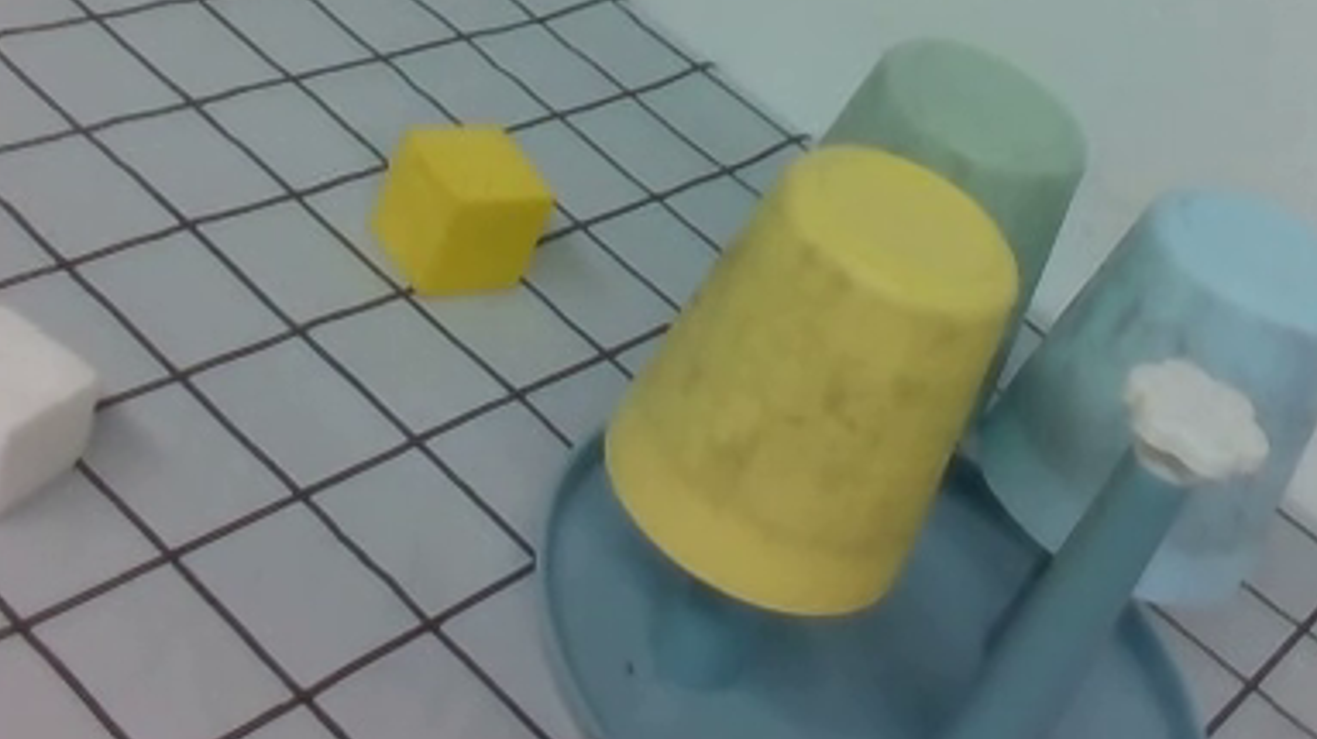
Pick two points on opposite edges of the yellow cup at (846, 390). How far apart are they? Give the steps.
Physical size: about 5.7 cm
Edge pixels: (682, 313), (955, 442)
Size in pixels = sqrt((955 - 682)^2 + (442 - 313)^2) = 302 px
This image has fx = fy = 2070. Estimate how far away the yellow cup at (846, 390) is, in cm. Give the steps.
Depth = focal length * physical size / size in pixels = 2070 * 5.7 / 302 = 39.1 cm
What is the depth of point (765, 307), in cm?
37.2
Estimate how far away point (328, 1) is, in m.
0.622
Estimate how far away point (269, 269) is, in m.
0.511
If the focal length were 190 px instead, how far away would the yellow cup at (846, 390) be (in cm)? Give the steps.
Depth = focal length * physical size / size in pixels = 190 * 5.7 / 302 = 3.6 cm
